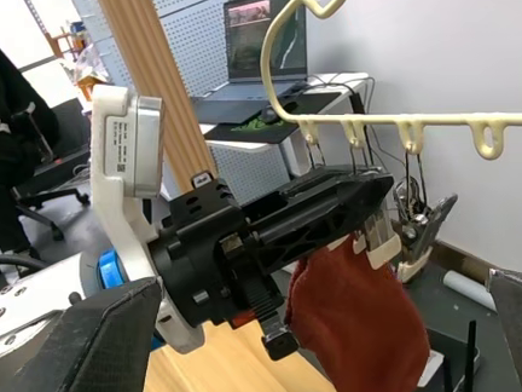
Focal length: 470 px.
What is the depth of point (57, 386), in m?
0.064
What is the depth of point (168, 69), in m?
0.467
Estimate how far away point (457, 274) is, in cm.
133.8
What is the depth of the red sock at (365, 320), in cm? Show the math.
Real size ≈ 6.1 cm
Endpoints: (317, 356), (405, 293)
Size in pixels = √((405 − 317)² + (356 − 293)²) = 108 px
Distance from the camera = focal length × real size ÷ size in pixels = 470 × 6.1 ÷ 108 = 26.5 cm
